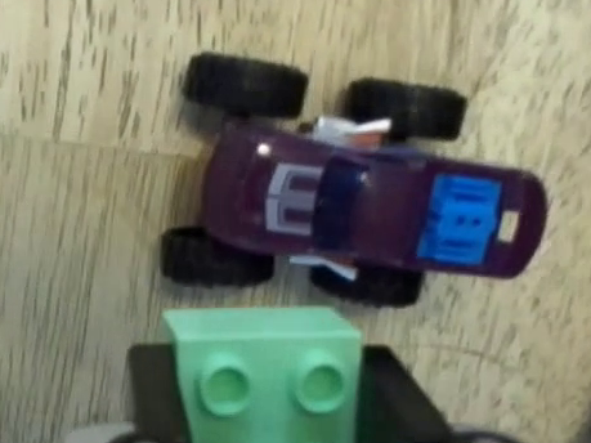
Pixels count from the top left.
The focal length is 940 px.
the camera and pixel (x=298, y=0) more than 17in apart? no
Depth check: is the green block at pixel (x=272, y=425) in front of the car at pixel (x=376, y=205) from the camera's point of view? yes
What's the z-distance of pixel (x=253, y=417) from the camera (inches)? 6.1in
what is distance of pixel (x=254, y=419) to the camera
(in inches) 6.1in
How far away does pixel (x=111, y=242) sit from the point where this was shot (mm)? 234mm
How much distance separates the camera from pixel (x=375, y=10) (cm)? 24.7cm
